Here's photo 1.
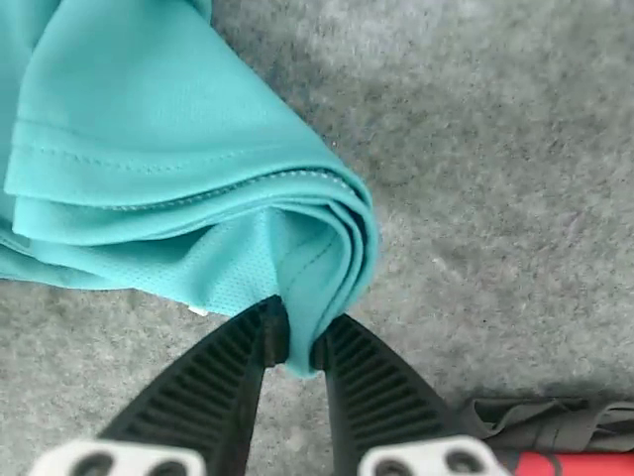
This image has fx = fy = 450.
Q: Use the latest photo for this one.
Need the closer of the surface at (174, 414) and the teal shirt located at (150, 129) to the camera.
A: the surface at (174, 414)
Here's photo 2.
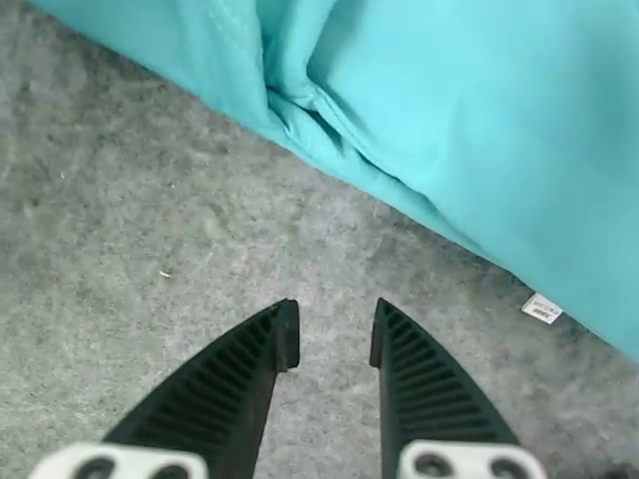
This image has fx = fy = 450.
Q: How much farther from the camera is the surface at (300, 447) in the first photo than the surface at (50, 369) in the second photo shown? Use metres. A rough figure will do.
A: 0.04 metres
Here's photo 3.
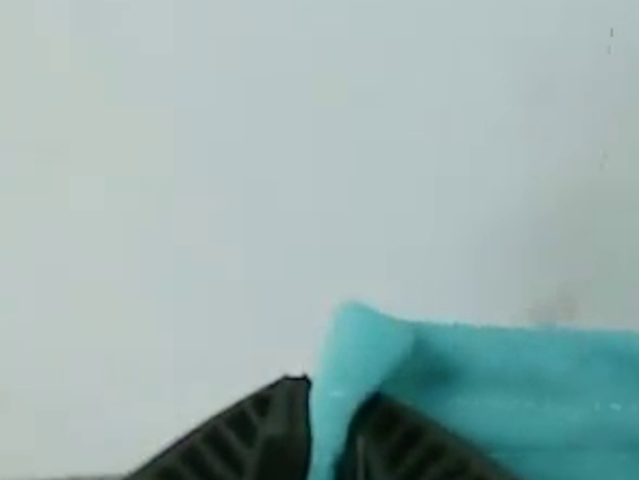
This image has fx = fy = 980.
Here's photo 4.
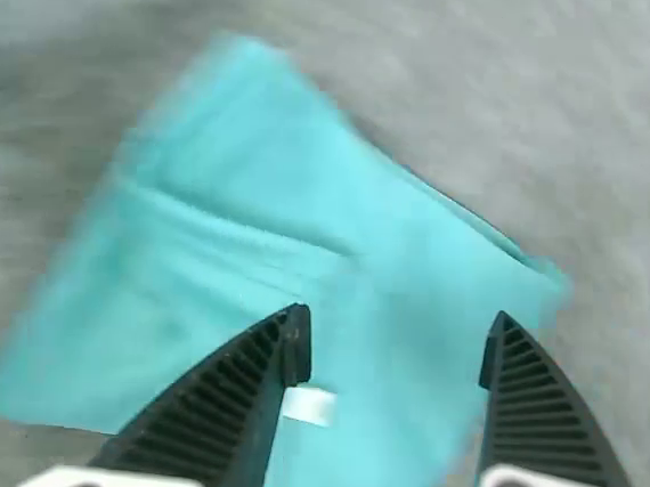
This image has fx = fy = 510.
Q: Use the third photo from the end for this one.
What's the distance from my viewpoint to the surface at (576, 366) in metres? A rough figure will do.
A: 0.19 metres
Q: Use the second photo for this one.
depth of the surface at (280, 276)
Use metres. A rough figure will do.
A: 0.17 metres
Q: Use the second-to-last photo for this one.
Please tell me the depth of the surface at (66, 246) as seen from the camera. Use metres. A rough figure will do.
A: 0.38 metres
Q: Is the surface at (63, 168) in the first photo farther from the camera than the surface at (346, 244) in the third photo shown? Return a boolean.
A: false
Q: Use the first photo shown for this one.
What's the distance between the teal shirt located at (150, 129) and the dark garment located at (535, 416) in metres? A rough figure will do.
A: 0.20 metres
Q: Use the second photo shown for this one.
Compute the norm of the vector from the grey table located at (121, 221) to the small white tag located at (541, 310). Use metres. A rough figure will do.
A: 0.16 metres
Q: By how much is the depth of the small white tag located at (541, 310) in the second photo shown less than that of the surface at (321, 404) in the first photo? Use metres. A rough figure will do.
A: 0.04 metres
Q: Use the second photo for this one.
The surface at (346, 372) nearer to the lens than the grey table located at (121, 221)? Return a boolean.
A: false
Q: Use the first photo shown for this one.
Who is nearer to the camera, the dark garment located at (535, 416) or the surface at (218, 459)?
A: the surface at (218, 459)
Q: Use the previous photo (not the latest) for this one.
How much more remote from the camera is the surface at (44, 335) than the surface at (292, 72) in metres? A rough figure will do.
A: 0.07 metres
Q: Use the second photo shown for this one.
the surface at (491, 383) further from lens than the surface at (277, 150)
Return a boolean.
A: true
